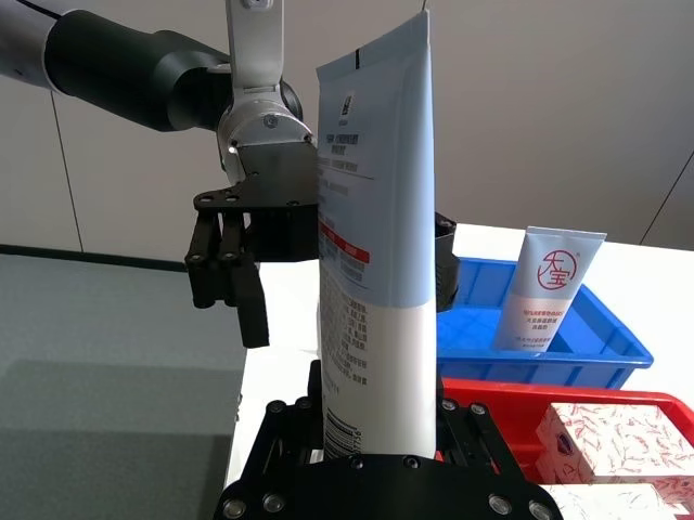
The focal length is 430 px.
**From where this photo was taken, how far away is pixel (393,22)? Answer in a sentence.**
Pixel (393,22) is at a depth of 1.17 m.

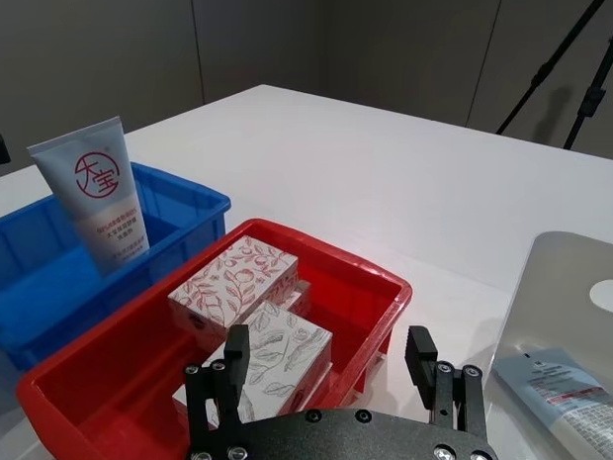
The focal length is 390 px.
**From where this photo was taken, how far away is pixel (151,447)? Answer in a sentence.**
Pixel (151,447) is at a depth of 0.31 m.

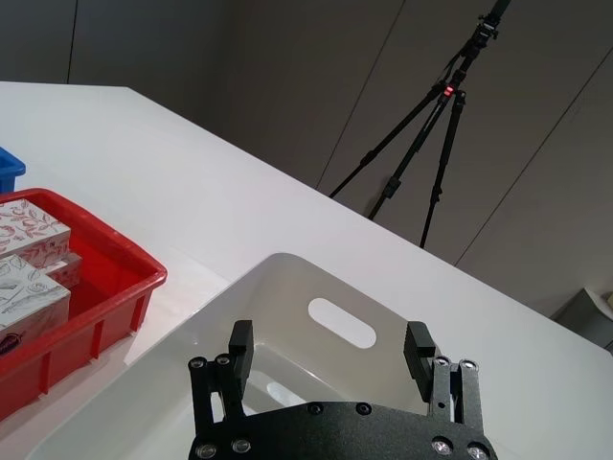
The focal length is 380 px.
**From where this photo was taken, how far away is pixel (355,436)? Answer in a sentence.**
Pixel (355,436) is at a depth of 0.13 m.

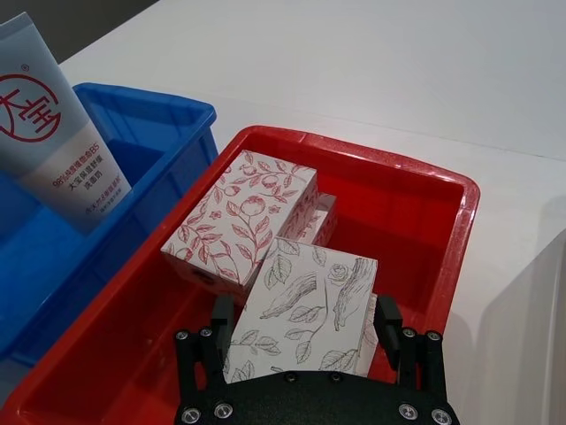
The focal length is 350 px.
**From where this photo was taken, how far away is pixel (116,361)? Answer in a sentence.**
Pixel (116,361) is at a depth of 0.25 m.

